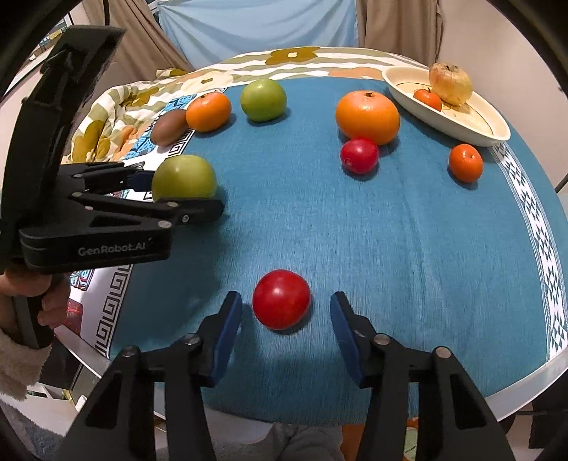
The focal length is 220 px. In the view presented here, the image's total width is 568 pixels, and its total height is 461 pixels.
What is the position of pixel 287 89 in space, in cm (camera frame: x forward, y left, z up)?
(26.4, -0.2, 22.5)

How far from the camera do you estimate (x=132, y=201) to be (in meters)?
0.094

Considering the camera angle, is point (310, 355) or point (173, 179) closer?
point (310, 355)

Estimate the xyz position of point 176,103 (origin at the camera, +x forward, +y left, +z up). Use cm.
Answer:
(31.5, 20.7, 26.3)

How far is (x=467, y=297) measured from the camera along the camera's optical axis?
108 mm

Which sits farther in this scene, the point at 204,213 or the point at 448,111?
the point at 448,111

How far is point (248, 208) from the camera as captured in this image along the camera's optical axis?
0.546ft

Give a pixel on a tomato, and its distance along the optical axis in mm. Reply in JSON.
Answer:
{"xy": [281, 299], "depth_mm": 106}

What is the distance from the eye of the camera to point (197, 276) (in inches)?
5.73

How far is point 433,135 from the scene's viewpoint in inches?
7.16

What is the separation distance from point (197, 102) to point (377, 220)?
0.755 ft

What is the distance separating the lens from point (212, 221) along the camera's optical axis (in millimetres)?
152

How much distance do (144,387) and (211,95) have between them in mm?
270

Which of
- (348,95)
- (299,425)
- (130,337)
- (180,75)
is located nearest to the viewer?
(299,425)

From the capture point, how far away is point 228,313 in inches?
3.65

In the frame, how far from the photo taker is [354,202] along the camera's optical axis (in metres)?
0.155

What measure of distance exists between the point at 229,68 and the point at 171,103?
799 millimetres

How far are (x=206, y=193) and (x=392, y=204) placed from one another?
0.450ft
